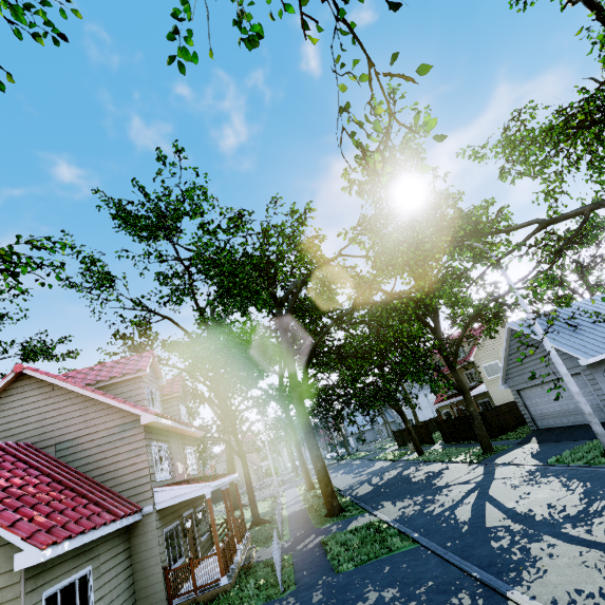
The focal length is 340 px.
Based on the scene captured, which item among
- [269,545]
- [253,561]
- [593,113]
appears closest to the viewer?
[593,113]

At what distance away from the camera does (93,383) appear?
1339 centimetres

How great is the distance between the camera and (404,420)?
30.6 m

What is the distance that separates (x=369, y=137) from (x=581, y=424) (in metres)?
19.9

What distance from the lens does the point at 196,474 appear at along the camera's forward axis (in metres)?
18.2

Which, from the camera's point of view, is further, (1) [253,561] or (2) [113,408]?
(1) [253,561]

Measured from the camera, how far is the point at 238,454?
2354 cm

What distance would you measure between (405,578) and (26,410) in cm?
1386

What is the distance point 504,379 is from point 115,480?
861 inches

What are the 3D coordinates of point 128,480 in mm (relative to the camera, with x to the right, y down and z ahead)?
(-6117, 6320, 11834)

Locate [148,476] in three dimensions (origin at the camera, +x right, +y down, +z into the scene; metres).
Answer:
(-5.45, 6.22, 11.92)

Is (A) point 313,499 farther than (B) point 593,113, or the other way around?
(A) point 313,499

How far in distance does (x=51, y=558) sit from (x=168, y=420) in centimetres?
657

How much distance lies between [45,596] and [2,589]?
34.8 inches

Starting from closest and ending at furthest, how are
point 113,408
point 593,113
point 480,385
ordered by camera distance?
point 593,113
point 113,408
point 480,385

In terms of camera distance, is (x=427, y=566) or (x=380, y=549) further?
(x=380, y=549)

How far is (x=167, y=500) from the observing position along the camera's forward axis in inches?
460

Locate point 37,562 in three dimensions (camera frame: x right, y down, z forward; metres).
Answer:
(-5.21, 5.13, 6.60)

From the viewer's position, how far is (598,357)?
50.9ft

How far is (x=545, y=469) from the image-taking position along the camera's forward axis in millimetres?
13471

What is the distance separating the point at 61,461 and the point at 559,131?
19.9 m

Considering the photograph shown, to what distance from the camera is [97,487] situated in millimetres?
11127

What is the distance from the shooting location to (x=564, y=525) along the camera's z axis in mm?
8252
